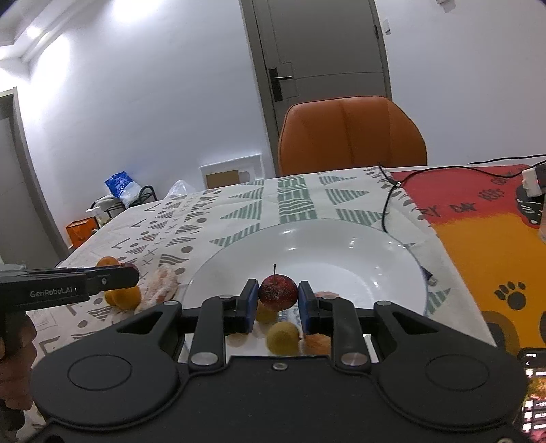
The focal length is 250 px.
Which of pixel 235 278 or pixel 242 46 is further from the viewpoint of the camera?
pixel 242 46

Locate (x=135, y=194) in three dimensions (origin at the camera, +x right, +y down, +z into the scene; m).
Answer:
(-1.116, -0.235, 1.745)

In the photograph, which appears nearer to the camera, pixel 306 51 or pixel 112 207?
pixel 306 51

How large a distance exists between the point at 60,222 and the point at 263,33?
266.5 centimetres

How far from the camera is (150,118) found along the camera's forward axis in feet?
5.31

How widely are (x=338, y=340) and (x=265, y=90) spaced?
5.637ft

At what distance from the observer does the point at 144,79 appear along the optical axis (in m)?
1.47

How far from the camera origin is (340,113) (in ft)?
2.49

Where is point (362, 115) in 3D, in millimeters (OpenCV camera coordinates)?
(268, -358, 745)

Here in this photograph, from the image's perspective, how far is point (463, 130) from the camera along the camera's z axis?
79.6cm

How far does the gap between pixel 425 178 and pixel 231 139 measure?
1473mm

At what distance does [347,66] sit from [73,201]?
8.976 feet

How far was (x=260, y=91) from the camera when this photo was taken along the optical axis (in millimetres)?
1519

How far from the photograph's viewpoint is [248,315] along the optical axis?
0.312 feet

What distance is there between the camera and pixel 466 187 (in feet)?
1.25

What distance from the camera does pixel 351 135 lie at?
76.6 cm

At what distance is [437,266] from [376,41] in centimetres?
173.1

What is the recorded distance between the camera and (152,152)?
174.3 centimetres

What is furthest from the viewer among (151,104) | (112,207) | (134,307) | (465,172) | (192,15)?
(112,207)

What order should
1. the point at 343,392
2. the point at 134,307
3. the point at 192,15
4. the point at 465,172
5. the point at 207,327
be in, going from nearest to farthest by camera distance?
the point at 343,392
the point at 207,327
the point at 134,307
the point at 465,172
the point at 192,15

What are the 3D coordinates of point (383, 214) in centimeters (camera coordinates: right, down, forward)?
(14.4, -1.4, 33.3)

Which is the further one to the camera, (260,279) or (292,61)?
(292,61)

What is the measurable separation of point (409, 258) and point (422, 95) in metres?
1.29
